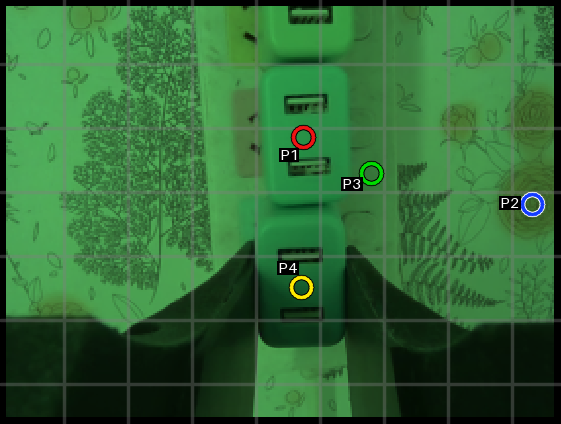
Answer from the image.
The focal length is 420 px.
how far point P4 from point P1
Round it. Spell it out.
four centimetres
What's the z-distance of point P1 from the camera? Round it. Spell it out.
twelve centimetres
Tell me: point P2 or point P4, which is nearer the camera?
point P4
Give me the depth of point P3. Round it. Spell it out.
seventeen centimetres
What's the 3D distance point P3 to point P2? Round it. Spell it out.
ten centimetres
